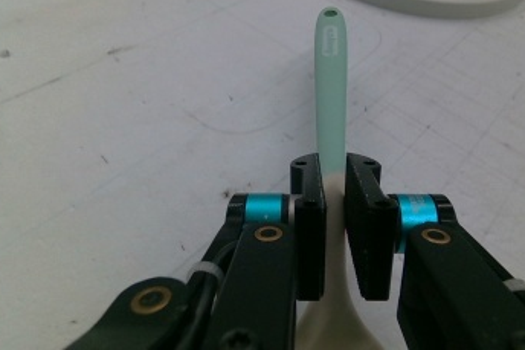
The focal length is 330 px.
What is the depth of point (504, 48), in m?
0.226
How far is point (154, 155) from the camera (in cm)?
14.6
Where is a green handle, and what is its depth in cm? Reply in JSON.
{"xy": [330, 40], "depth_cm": 13.3}
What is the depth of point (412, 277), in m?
0.069
